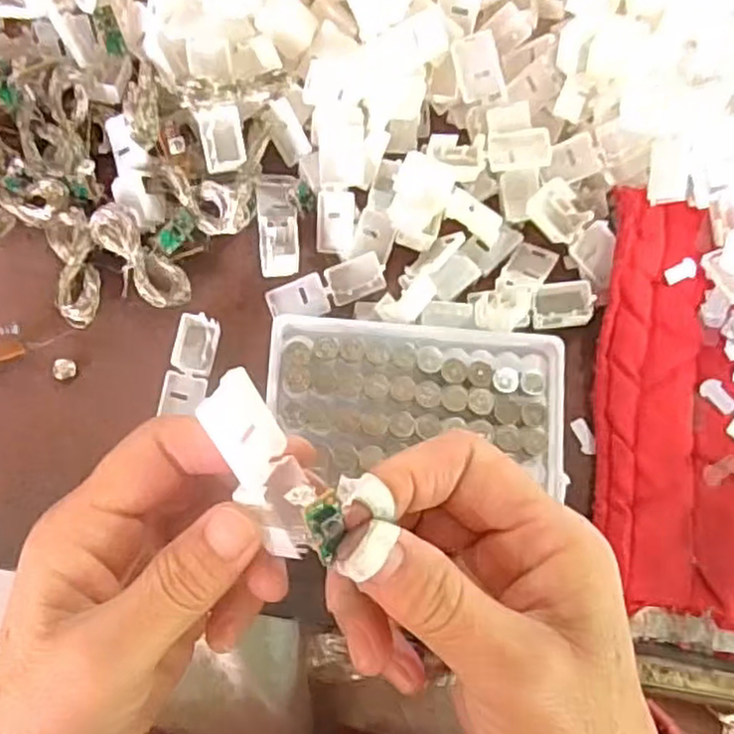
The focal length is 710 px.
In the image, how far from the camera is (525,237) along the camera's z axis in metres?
0.371

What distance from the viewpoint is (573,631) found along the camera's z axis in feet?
0.614

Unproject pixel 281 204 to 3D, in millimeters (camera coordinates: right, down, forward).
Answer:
(-44, -77, 357)

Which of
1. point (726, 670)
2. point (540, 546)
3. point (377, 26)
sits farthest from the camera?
point (377, 26)

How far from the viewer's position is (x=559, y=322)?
1.159 ft

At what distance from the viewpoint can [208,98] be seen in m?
0.330

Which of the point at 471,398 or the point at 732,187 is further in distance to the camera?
the point at 732,187

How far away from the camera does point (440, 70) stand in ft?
1.222

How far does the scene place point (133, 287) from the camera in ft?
1.099

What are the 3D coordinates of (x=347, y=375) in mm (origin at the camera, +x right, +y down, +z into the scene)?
(-10, 6, 317)

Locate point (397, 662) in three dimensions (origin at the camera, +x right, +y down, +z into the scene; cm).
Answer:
(0.9, 8.9, 20.5)

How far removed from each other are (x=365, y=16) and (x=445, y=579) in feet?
0.891

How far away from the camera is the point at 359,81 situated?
0.355 meters

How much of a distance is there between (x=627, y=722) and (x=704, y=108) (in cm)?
28.8

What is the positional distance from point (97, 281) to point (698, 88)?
0.291 metres

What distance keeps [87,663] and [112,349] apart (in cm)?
19.1

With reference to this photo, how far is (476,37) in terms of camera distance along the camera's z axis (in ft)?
1.199

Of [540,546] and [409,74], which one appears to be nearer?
[540,546]

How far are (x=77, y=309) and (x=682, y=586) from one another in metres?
0.303

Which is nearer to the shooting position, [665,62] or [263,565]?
[263,565]

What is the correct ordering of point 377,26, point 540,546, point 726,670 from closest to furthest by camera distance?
point 540,546
point 726,670
point 377,26

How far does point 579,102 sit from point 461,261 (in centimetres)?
8.9

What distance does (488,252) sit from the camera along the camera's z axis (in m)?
0.364
